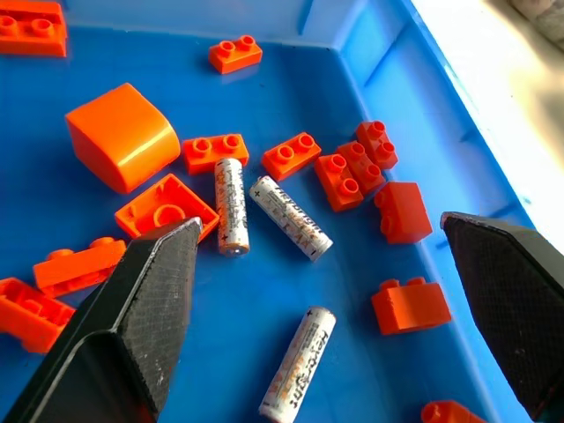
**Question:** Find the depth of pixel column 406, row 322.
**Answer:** about 154 millimeters

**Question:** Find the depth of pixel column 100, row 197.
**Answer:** about 156 millimeters

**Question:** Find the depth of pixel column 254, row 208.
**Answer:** about 179 millimeters

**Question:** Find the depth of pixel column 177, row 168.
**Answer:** about 176 millimeters

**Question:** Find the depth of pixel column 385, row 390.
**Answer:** about 152 millimeters

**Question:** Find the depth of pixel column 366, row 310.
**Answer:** about 168 millimeters

